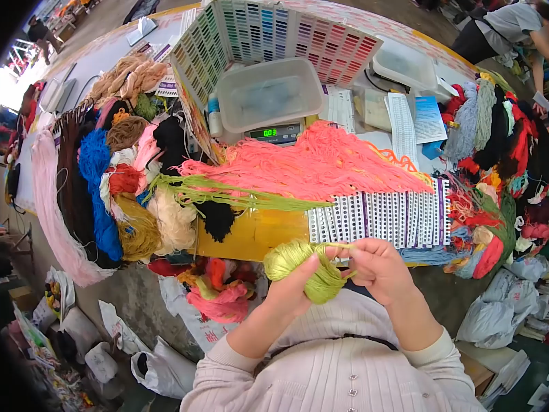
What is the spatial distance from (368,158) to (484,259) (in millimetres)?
678

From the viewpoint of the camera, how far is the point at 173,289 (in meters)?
1.200

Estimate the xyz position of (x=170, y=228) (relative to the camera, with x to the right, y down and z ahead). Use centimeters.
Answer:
(-28.7, 6.1, 52.8)

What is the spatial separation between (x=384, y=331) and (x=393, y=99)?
0.702m

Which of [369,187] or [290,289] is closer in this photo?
[290,289]

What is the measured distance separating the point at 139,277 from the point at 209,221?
1.080 metres

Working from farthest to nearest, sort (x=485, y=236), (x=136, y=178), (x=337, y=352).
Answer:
(x=485, y=236)
(x=136, y=178)
(x=337, y=352)

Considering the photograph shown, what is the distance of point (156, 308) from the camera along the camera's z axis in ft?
3.940

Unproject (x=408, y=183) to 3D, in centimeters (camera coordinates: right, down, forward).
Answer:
(43.5, -7.2, 58.5)

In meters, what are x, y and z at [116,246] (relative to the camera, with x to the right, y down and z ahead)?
(-0.449, 0.116, 0.463)

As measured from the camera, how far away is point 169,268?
0.869 m

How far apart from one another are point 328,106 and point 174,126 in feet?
1.580

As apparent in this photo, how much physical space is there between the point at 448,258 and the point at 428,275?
29.57 inches

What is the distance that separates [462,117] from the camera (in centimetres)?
51.5

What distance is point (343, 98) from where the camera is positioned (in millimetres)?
633

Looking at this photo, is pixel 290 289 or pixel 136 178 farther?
pixel 136 178

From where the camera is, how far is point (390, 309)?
0.230 meters

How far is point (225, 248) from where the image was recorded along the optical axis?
2.105ft

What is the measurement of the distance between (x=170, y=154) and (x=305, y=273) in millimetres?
501

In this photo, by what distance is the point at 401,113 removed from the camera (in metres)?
0.593

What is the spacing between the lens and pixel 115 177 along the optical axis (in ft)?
1.404

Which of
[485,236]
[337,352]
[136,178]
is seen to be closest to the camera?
[337,352]
